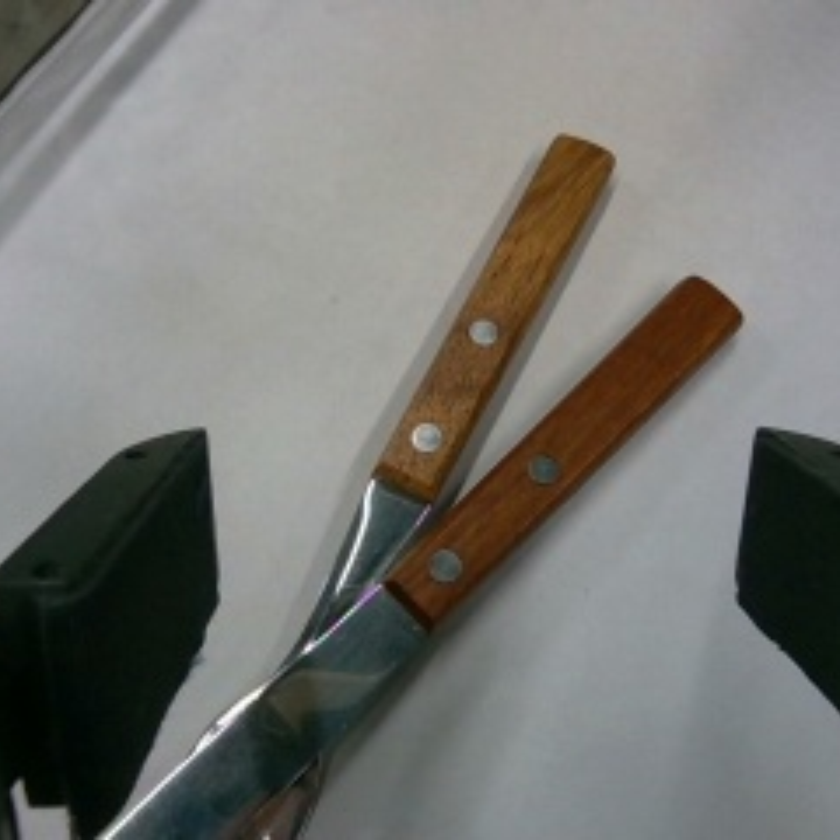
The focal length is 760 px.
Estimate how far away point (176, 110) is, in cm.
19.1
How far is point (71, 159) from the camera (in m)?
0.183
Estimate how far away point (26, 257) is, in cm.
17.2
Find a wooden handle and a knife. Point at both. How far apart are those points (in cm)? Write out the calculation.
Wooden handle: pixel (691, 323), depth ≈ 16.2 cm
Knife: pixel (295, 719), depth ≈ 12.9 cm
Gap across the image ≈ 10.7 cm
Depth gap = 16.2 - 12.9 = 3.3 cm
Total distance = √(gap across the image² + depth gap²) = √(10.7² + 3.3²) = 11.2 cm
